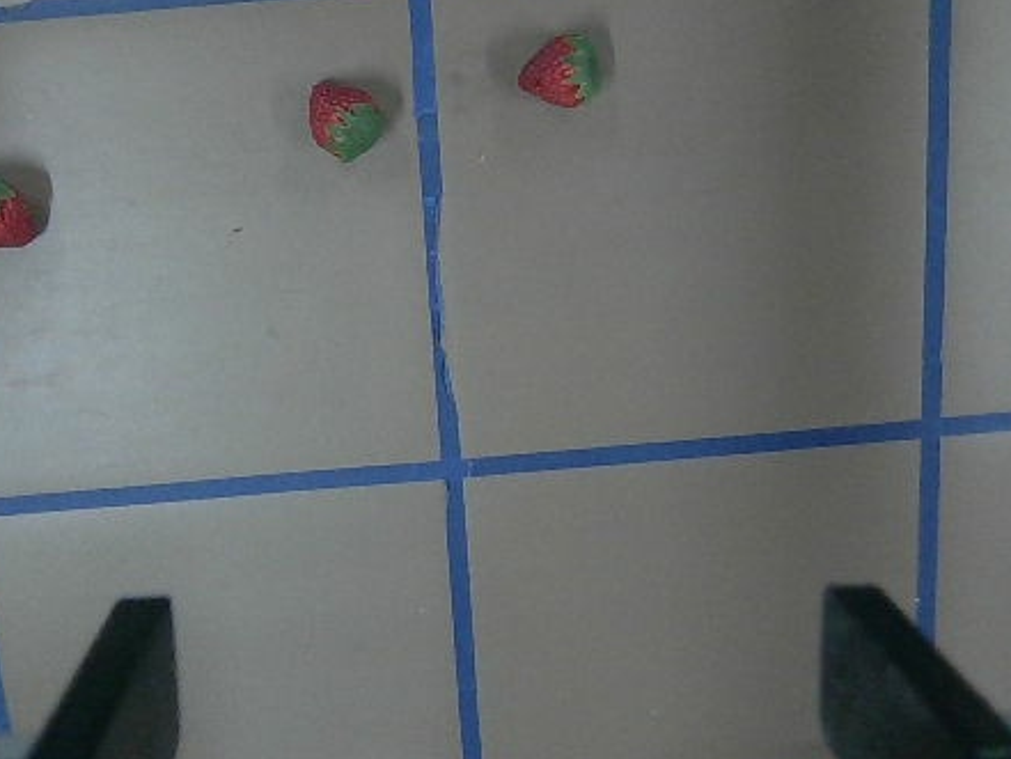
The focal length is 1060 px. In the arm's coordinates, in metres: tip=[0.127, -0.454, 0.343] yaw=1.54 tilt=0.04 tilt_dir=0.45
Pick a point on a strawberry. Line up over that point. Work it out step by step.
Strawberry: at (562, 79)
Spot straight below the gripper: (430, 253)
Gap right in the picture ≈ 0.059 m
Gap up in the picture ≈ 0.080 m
Picture right, in the arm's axes = (cos(yaw), sin(yaw)) = (cos(1.54), sin(1.54)) = (0.031, 1.000)
Picture up, in the arm's axes = (-sin(yaw), cos(yaw)) = (-1.000, 0.031)
Move = gap right × picture right + gap up × picture up = 0.059 × (0.031, 1.000) + 0.080 × (-1.000, 0.031) = (-0.078, 0.061) m
New position = tip + move = (0.127, -0.454) + (-0.078, 0.061) = (0.049, -0.393) m
Length of the move = √((-0.078)² + 0.061²) = 0.099 m
Lined up before the move (within 0.02 m)? 0.099 ≥ 0.02, so no
